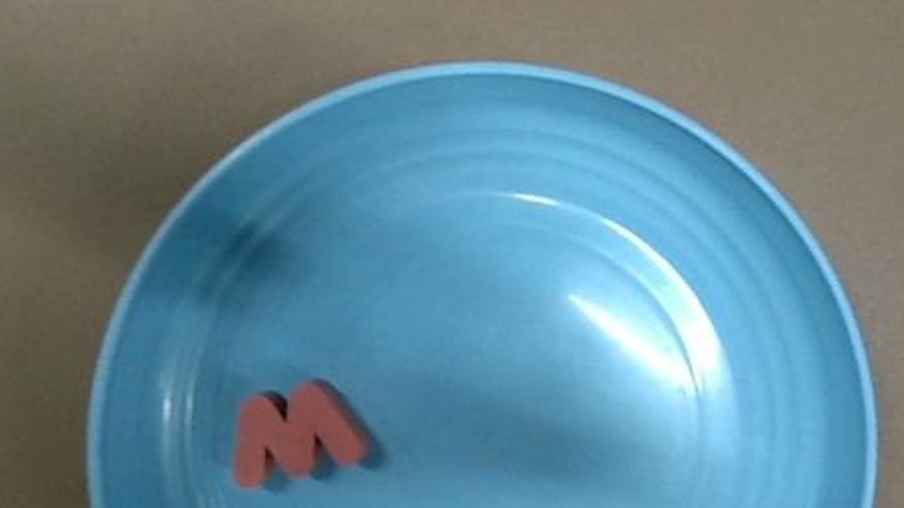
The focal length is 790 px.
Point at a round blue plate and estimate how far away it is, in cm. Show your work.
Position in the image: (772, 307)
Edge pixels: (90, 418), (874, 418)
Size in pixels = 874 − 90 = 784 px
Real size ≈ 19.3 cm
Depth = focal length × real size ÷ size in pixels = 790 × 19.3 ÷ 784 = 19.4 cm
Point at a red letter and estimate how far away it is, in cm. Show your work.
Position in the image: (296, 433)
Edge pixels: (235, 444), (356, 416)
Size in pixels = √((356 − 235)² + (444 − 416)²) = 124 px
Real size ≈ 3.2 cm
Depth = focal length × real size ÷ size in pixels = 790 × 3.2 ÷ 124 = 20.4 cm
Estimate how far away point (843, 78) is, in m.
0.22
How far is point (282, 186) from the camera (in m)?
0.20
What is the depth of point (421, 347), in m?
0.21
